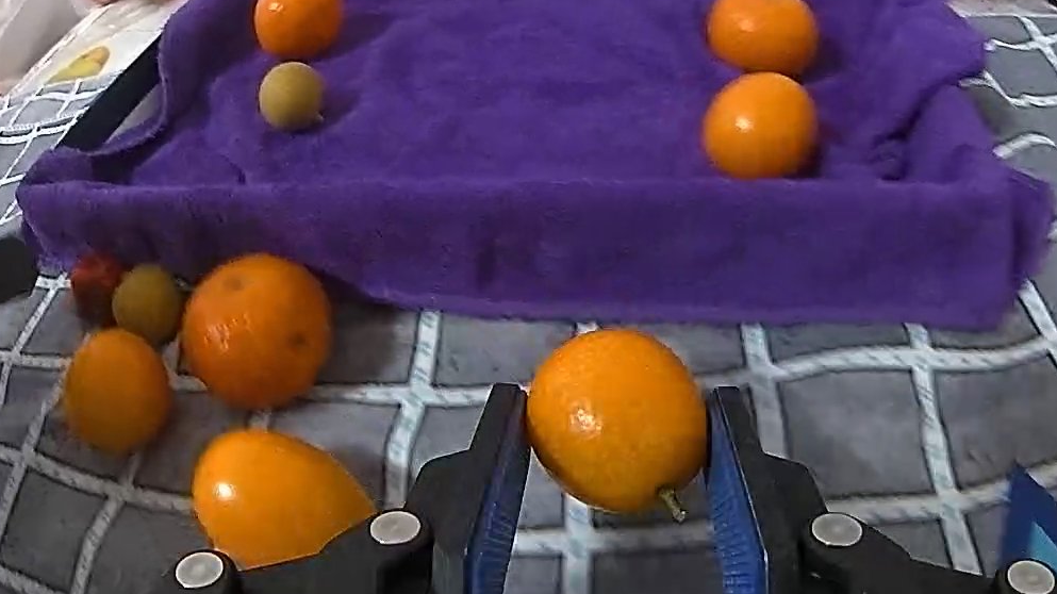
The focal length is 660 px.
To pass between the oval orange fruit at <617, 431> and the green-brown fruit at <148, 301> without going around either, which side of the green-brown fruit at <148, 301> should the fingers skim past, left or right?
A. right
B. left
A
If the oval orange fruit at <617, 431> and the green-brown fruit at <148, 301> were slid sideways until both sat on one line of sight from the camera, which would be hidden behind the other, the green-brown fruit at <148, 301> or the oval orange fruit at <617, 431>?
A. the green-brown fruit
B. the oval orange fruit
A
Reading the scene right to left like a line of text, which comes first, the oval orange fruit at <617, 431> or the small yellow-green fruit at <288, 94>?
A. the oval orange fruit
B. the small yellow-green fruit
A
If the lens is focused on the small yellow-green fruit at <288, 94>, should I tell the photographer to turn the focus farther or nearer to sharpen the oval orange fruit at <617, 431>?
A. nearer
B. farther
A
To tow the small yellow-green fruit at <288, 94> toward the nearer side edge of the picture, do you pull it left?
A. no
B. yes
B
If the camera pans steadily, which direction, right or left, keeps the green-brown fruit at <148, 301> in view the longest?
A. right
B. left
B
